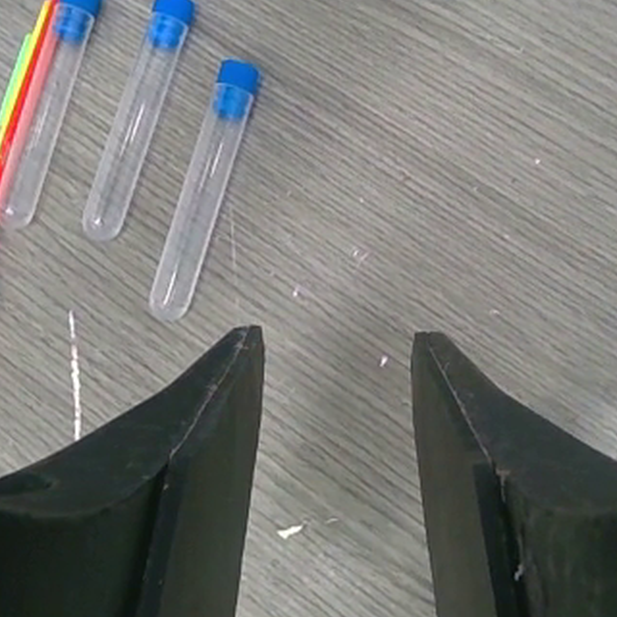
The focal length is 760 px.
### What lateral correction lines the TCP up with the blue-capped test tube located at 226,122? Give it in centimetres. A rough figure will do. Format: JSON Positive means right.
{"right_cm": -4}

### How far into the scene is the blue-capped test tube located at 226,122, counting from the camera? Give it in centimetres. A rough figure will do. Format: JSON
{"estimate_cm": 25}

